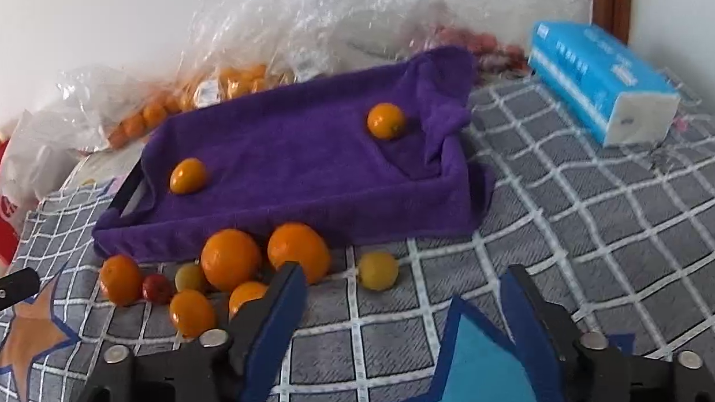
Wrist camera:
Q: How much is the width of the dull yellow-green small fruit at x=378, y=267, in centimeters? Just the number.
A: 2.4
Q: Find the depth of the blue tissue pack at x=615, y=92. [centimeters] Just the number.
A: 23.6
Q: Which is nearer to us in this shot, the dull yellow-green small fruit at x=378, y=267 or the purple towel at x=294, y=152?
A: dull yellow-green small fruit
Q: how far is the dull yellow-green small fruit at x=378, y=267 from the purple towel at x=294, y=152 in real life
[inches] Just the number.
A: 6.7
